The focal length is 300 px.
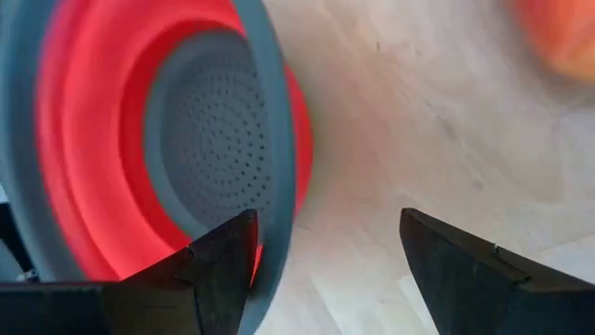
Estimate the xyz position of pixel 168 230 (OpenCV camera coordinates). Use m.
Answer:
(-0.088, 0.042, 0.204)

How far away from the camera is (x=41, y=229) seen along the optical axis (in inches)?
6.95

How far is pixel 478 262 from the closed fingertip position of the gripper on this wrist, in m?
0.052

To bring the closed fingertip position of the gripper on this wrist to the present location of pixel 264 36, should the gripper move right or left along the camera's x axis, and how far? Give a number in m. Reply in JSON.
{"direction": "left", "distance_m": 0.020}

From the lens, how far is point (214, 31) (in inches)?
6.90

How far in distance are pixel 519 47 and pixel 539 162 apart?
1.81 inches

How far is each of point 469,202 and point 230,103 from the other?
0.459 feet

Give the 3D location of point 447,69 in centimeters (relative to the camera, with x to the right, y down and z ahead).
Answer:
(6.6, -4.4, 13.1)

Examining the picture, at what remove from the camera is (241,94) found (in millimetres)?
180

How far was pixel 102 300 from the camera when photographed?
0.035 m

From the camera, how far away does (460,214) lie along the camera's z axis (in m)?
0.135

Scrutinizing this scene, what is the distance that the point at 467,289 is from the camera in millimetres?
70

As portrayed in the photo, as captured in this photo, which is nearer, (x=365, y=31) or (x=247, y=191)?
(x=365, y=31)

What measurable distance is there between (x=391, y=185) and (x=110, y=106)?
7.25 inches

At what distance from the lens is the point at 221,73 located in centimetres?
18.3

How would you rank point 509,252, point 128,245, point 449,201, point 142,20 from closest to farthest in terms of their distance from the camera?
1. point 509,252
2. point 449,201
3. point 142,20
4. point 128,245

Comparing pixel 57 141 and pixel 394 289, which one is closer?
pixel 394 289

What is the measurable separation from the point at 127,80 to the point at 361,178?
161mm

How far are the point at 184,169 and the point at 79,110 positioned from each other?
7.4cm

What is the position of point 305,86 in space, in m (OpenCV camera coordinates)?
(0.004, -0.047, 0.169)

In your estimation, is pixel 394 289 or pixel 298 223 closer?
pixel 394 289

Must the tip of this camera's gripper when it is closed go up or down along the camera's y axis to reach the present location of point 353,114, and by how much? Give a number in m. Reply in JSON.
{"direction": "up", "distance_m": 0.047}

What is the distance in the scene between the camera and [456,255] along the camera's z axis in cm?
7.4

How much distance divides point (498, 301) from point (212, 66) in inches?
7.09

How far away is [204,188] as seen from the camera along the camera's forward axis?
20.4 cm

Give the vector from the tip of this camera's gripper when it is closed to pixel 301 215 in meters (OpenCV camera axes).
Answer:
(-0.009, 0.009, 0.071)

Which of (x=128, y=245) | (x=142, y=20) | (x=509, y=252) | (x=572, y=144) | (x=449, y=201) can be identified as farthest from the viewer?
(x=128, y=245)
